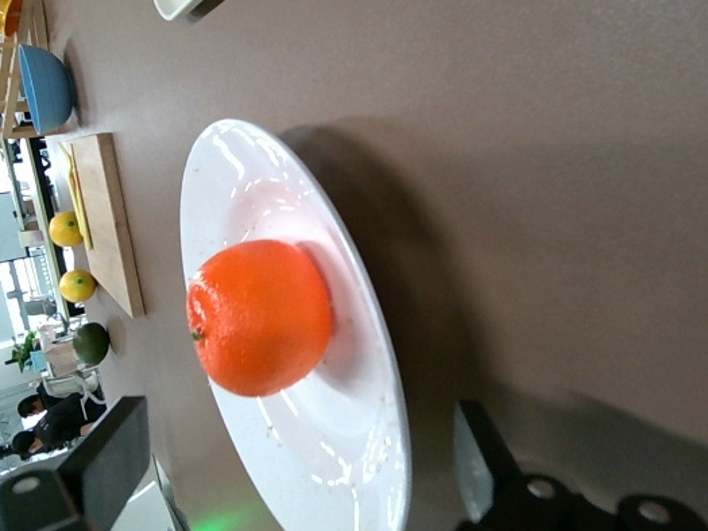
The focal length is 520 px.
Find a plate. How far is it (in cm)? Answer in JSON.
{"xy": [320, 445], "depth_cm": 27.6}
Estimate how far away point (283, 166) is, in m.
0.21
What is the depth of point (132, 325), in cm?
79.1
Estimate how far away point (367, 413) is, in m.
0.24
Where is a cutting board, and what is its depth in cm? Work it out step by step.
Position in the image: (111, 254)
Endpoints: (88, 137), (119, 304)
Size in the image = √((119 - 88)² + (304 - 137)²) = 170 px
Real size ≈ 23.7 cm
Distance = focal length × real size / size in the image = 520 × 23.7 / 170 = 72.5 cm
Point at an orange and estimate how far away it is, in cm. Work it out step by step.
Position in the image: (258, 299)
Endpoints: (237, 245), (284, 387)
Size in the image = √((284 - 237)² + (387 - 245)²) = 150 px
Real size ≈ 7.0 cm
Distance = focal length × real size / size in the image = 520 × 7.0 / 150 = 24.3 cm
